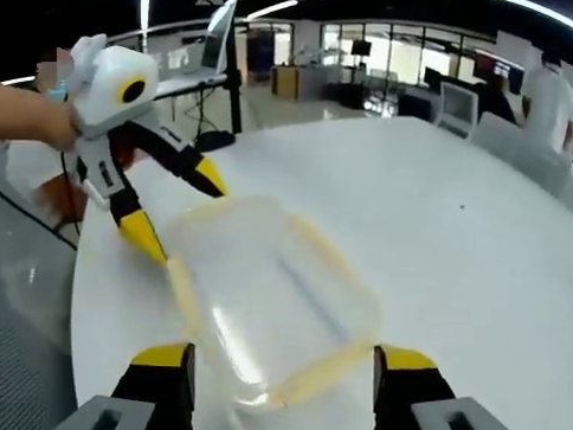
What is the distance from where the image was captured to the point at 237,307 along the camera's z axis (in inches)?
8.44

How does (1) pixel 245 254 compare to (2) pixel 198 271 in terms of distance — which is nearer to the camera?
(2) pixel 198 271

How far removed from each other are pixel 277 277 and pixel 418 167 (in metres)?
0.42

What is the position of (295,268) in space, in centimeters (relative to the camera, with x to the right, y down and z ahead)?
(0.9, 5.5, 25.4)

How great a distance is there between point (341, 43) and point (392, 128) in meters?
5.39

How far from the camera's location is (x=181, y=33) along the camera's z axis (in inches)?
177.40

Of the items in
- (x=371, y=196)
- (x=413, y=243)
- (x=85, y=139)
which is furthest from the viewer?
(x=371, y=196)

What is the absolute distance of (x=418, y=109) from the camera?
363.6 cm

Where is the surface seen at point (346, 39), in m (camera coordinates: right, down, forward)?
(1.365, -4.010, 4.568)

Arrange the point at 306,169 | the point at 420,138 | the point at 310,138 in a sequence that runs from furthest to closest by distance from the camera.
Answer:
1. the point at 420,138
2. the point at 310,138
3. the point at 306,169

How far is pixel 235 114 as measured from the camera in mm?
818

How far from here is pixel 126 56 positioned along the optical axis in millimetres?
136

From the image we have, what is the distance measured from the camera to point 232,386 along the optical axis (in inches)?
6.10

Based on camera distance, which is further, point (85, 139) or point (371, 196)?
point (371, 196)

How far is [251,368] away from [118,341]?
0.13 meters

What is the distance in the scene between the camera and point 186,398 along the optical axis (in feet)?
0.20

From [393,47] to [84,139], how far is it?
234.07 inches

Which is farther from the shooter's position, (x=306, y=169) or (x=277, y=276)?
(x=306, y=169)

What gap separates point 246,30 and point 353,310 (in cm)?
642.1

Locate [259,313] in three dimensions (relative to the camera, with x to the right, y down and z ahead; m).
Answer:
(-0.024, 0.088, 0.211)

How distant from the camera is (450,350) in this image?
0.558 feet

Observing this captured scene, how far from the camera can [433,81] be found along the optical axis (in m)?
3.66

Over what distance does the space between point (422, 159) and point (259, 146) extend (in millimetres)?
380
